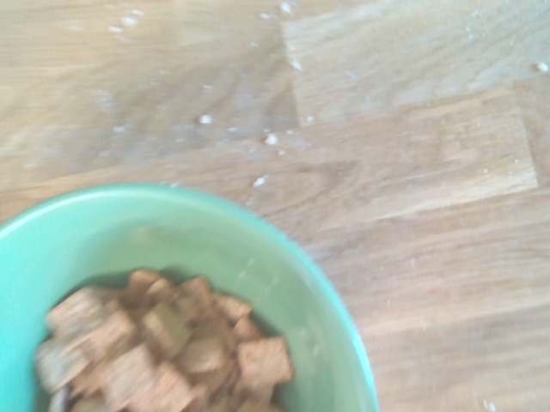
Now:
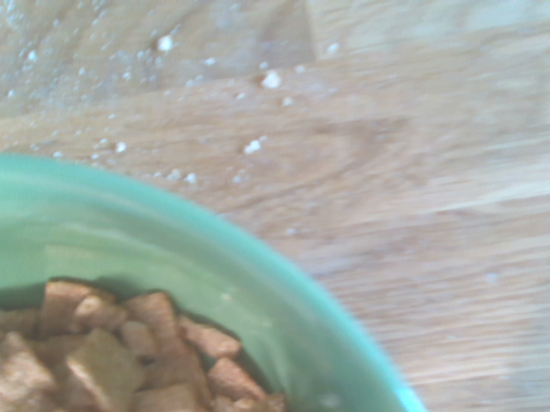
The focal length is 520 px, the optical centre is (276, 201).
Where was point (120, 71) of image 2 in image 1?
[175, 137]
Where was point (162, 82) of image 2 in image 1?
[201, 143]
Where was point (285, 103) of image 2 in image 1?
[280, 153]
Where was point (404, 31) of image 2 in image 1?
[352, 108]
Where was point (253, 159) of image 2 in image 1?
[259, 190]
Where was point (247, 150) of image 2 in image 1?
[255, 184]
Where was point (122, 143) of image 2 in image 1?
[175, 183]
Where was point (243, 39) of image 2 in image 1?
[252, 115]
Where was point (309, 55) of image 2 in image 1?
[295, 123]
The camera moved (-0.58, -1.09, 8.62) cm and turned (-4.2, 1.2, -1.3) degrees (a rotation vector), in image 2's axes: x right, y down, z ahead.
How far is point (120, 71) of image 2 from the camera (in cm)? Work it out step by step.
In image 1: (175, 137)
Lens distortion: small
With the camera's turn undone = (175, 137) rotated by (4.2, -1.2, 1.3) degrees = (164, 95)
Parallax in x = 164 − 120 = 44 px
Pixels from centre = 164 − 276 = -112 px
Depth = (focal length × move right − pixels from centre × move ahead) ÷ parallax = (520 × (-0.58) − (-112) × 8.62) ÷ 44 = (-301.6 − (-965.44)) ÷ 44 = 663.84 ÷ 44 = 15.1 cm
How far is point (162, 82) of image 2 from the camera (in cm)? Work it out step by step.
In image 1: (201, 143)
Lens distortion: small
With the camera's turn undone = (201, 143) rotated by (4.2, -1.2, 1.3) degrees = (191, 102)
Parallax in x = 191 − 162 = 29 px
Pixels from centre = 191 − 276 = -85 px
Depth = (focal length × move right − pixels from centre × move ahead) ÷ parallax = (520 × (-0.58) − (-85) × 8.62) ÷ 29 = (-301.6 − (-732.7)) ÷ 29 = 431.1 ÷ 29 = 14.9 cm
